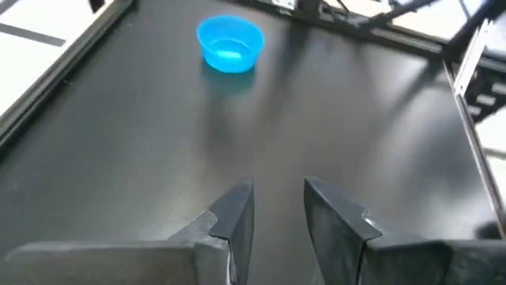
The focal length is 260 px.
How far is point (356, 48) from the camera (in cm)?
65.3
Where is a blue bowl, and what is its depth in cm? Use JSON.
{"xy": [229, 36], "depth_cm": 52.5}
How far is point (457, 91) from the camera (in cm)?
63.3
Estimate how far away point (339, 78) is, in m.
0.57
